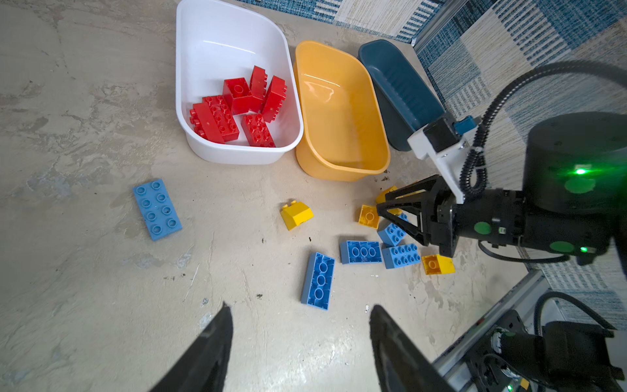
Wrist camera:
### What is the longest measurement of the flat blue brick at x=157, y=210 in mm?
64 mm.

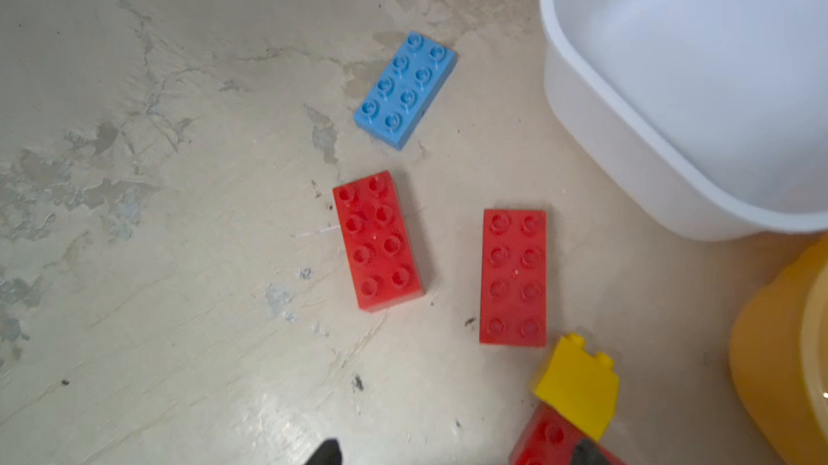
### What is the longest measurement of the flat light-blue brick at x=404, y=91 in mm?
64 mm.

